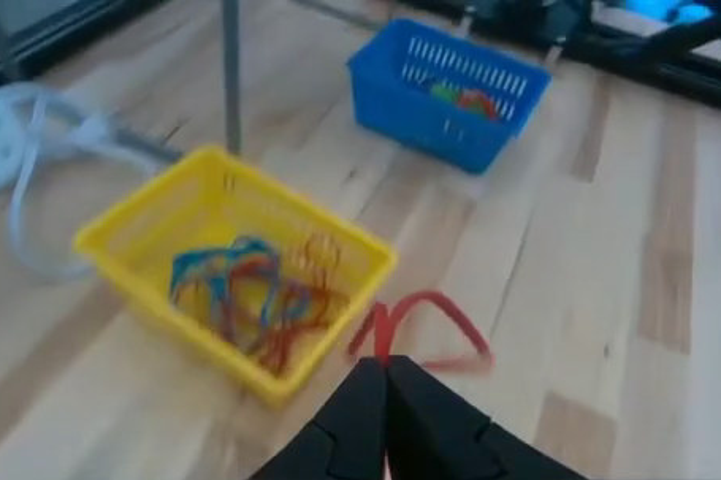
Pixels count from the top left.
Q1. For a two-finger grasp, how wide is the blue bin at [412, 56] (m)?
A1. 0.155m.

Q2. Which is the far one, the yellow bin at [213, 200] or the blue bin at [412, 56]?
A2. The blue bin.

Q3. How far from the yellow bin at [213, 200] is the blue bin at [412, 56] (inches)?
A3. 10.5in.

